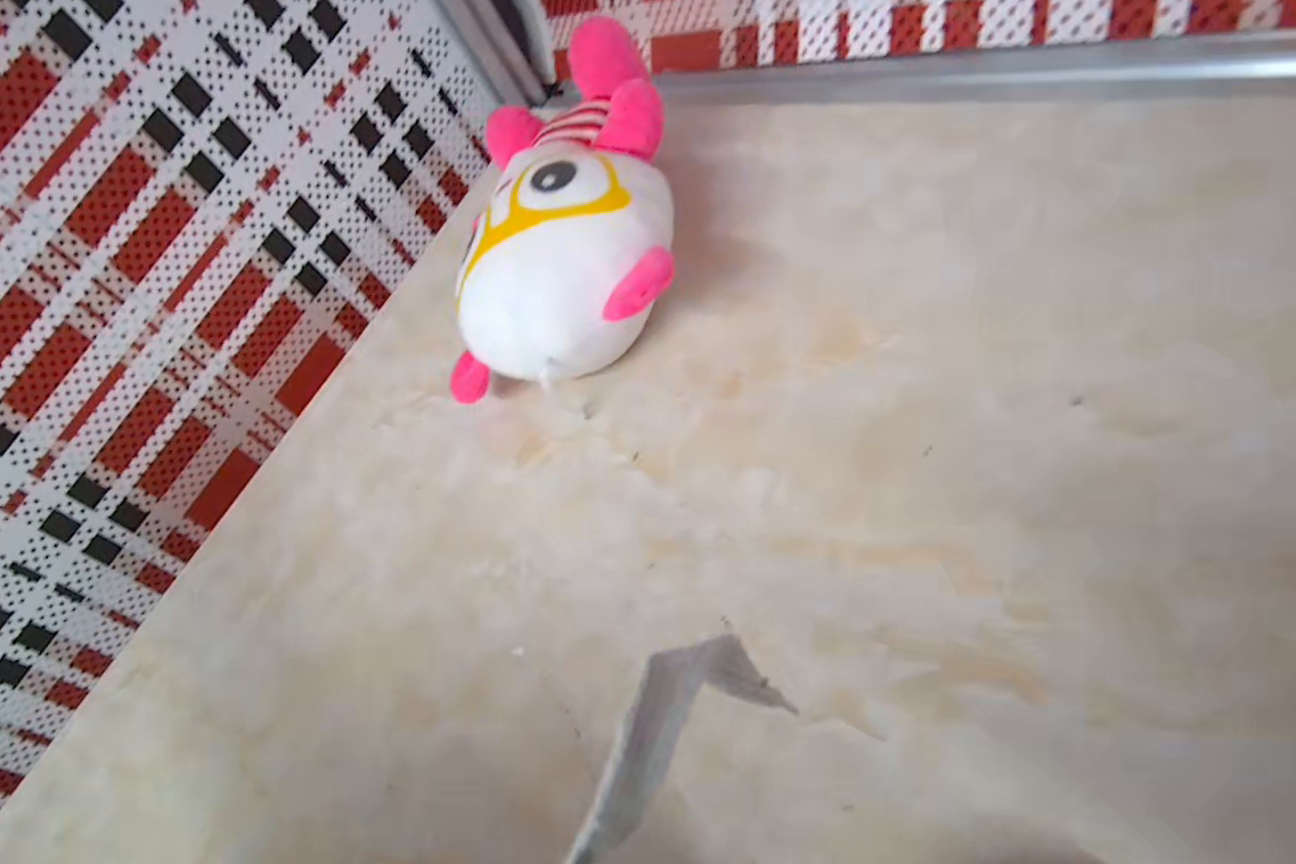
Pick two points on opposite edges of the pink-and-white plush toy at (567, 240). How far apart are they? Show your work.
Actual size ≈ 18.8 cm
Edge pixels: (559, 377), (580, 27)
Size in the image = √((580 - 559)² + (377 - 27)²) = 351 px
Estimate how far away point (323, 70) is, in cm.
57.2
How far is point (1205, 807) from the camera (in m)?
0.194
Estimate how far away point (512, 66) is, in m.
0.629
